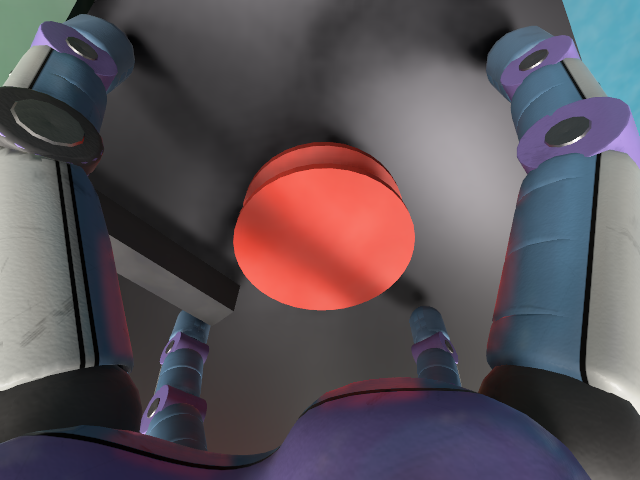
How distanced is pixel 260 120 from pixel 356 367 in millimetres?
221

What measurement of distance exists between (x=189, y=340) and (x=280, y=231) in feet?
0.302

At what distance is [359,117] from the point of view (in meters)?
0.151

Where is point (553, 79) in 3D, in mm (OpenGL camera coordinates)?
(63, 44, -87)

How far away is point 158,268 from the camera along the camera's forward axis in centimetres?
17.7

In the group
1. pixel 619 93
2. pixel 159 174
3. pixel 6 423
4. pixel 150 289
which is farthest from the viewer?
pixel 619 93

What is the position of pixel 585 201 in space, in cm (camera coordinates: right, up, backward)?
(5.0, 0.7, -6.1)

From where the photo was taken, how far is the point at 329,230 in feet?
0.503

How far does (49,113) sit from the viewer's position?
0.233 feet

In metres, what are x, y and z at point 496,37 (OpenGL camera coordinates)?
(0.073, 0.083, -0.132)

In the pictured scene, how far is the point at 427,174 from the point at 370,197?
4.6cm

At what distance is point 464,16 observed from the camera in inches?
5.02

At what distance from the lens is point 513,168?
0.168 metres

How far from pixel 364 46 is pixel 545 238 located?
11.0 cm

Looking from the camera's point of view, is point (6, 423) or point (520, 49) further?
point (520, 49)

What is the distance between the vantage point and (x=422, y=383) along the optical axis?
0.037m

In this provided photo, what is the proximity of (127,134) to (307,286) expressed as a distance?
0.383 ft

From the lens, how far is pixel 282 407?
0.324 meters

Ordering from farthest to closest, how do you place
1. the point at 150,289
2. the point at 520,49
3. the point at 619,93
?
1. the point at 619,93
2. the point at 150,289
3. the point at 520,49

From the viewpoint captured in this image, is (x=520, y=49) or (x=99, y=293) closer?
(x=99, y=293)

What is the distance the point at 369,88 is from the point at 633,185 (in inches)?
4.21

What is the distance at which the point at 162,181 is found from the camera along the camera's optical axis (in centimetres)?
16.9

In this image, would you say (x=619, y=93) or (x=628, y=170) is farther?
(x=619, y=93)
